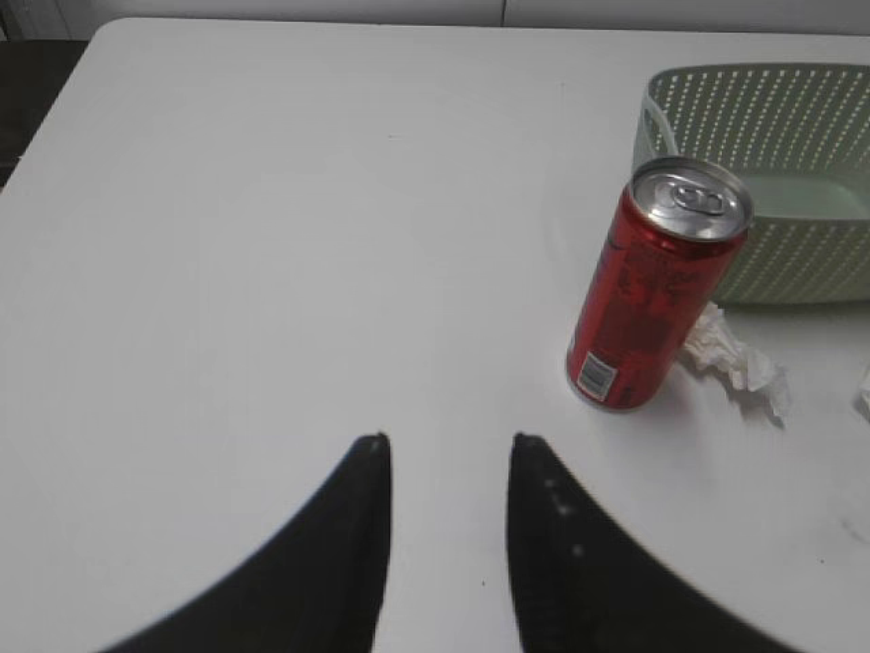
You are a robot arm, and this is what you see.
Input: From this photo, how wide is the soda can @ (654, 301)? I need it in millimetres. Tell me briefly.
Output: The soda can @ (654, 301) has a width of 52 millimetres.
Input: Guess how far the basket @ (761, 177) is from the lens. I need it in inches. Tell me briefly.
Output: Measured from the camera, the basket @ (761, 177) is 19.4 inches away.
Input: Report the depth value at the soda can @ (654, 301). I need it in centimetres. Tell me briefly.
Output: The depth of the soda can @ (654, 301) is 30.1 centimetres.
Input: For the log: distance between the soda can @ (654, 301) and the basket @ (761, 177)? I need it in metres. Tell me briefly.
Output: From the soda can @ (654, 301) to the basket @ (761, 177) it is 0.255 metres.
